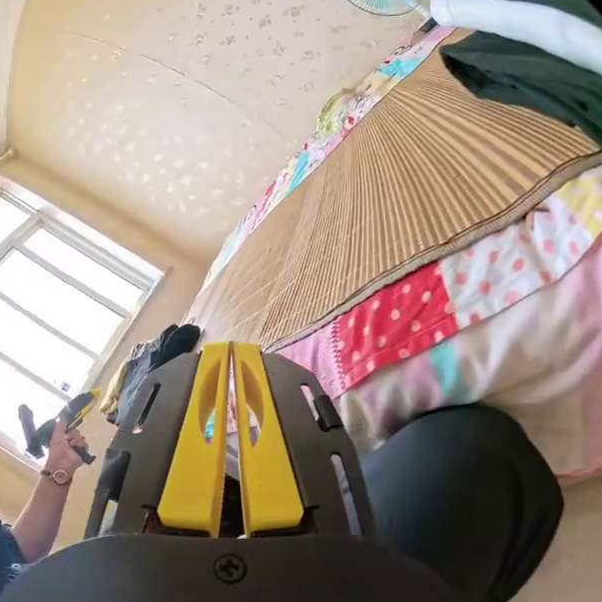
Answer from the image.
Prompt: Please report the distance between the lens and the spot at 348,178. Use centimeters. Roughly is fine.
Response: 54 cm.

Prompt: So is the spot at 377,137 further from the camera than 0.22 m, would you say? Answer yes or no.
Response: Yes

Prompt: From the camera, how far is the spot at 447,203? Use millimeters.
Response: I'd say 243 mm.

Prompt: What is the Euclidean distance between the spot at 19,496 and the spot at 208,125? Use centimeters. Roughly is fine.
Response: ~257 cm

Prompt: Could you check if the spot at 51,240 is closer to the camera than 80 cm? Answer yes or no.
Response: No

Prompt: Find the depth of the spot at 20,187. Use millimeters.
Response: It's roughly 1556 mm from the lens.

